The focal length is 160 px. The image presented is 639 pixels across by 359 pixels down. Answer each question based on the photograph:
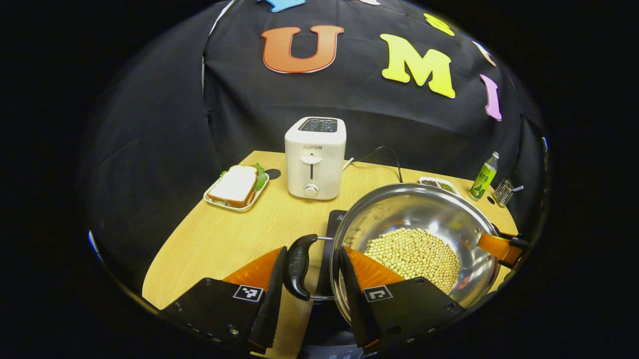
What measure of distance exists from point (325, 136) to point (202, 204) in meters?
0.336

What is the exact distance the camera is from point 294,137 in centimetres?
27.1

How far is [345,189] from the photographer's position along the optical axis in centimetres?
39.9

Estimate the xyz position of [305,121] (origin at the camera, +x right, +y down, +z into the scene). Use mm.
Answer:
(-33, -172, 371)

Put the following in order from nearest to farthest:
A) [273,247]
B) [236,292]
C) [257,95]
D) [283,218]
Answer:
[236,292] → [273,247] → [283,218] → [257,95]

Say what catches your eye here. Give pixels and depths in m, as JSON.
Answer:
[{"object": "pot", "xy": [424, 219], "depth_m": 0.219}, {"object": "toaster", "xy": [315, 157], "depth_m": 0.272}]

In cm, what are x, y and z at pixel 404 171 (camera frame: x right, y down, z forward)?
(29.3, -4.0, 48.8)

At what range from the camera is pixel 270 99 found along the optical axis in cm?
47.0

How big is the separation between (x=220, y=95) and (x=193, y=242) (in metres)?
0.568

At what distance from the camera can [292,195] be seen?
1.198 feet

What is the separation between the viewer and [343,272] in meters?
0.104

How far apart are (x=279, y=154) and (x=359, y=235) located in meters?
0.455

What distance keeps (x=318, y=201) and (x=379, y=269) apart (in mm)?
262

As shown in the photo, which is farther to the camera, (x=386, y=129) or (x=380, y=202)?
(x=386, y=129)

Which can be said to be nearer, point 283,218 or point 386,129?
point 283,218

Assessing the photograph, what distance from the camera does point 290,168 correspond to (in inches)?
11.46

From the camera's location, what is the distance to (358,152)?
0.586m

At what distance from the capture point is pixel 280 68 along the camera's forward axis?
39.9 cm
